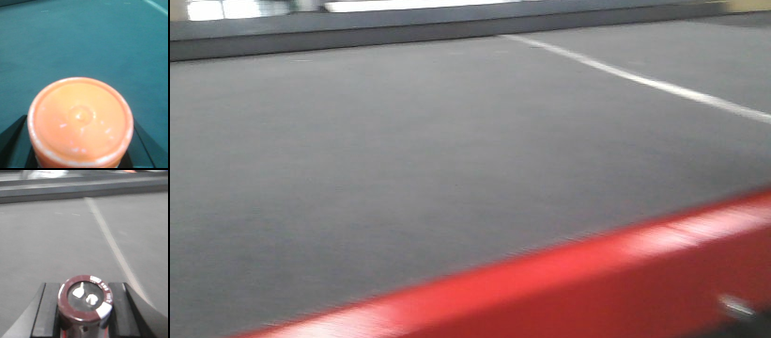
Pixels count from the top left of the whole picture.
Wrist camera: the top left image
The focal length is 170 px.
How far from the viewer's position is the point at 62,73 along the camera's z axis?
53.8cm

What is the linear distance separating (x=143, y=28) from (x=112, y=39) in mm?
159

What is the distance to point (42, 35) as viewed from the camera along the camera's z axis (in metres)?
0.662

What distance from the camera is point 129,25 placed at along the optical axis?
28.88 inches

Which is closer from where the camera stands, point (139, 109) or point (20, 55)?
point (139, 109)

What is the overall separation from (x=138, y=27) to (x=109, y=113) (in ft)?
2.372

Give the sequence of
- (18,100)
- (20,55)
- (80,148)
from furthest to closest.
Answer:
(20,55)
(18,100)
(80,148)

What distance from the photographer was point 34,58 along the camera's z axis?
57.6 cm

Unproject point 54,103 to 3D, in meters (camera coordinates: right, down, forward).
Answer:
(-0.014, 0.009, 0.085)

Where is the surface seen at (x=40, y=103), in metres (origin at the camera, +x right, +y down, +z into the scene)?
(-0.021, 0.010, 0.084)

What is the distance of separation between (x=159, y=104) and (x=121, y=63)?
17.7cm

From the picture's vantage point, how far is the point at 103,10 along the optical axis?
807 mm

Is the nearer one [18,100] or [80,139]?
[80,139]

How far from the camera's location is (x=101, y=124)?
8.1 cm

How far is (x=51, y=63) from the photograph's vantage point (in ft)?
1.849

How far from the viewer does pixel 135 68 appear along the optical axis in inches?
22.44

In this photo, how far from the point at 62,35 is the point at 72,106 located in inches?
24.58
